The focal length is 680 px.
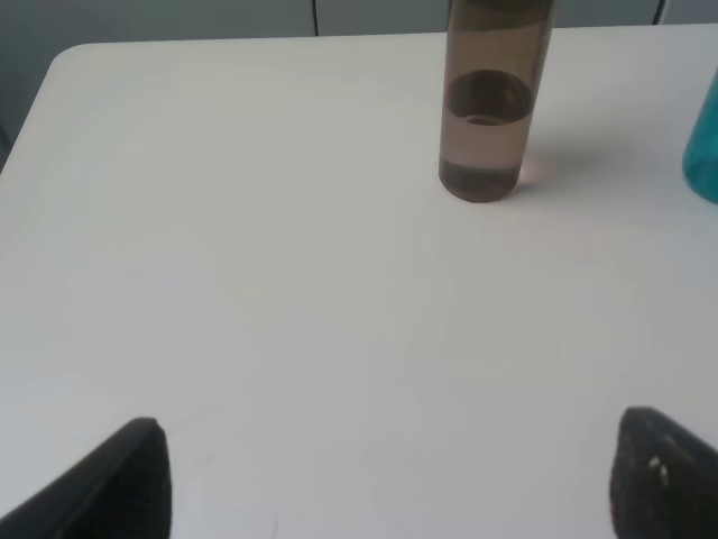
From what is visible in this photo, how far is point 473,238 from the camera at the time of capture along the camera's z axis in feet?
1.603

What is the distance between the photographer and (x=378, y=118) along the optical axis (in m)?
0.576

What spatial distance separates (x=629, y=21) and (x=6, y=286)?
74.7 cm

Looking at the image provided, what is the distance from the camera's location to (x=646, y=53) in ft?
2.092

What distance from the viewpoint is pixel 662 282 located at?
464 millimetres

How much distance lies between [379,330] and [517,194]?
165mm

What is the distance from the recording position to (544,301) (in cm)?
45.3

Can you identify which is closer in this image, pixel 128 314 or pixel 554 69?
pixel 128 314

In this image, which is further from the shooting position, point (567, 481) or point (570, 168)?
point (570, 168)

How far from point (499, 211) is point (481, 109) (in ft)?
0.290

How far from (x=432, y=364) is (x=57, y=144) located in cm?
35.5

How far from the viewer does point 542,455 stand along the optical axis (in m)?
0.385

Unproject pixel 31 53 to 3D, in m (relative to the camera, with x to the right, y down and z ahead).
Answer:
(-0.380, -0.251, 0.783)

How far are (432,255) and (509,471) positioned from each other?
16.1 centimetres

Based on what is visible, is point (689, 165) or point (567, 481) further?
point (689, 165)

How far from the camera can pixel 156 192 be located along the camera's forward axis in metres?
0.517

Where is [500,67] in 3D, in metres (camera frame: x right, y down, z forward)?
(0.084, -0.127, 0.423)

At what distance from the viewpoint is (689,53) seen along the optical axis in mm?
638

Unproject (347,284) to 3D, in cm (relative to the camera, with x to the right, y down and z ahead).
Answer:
(-1.2, 0.7, 46.1)

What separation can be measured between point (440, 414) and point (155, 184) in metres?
0.282

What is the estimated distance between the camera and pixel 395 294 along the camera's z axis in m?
0.456
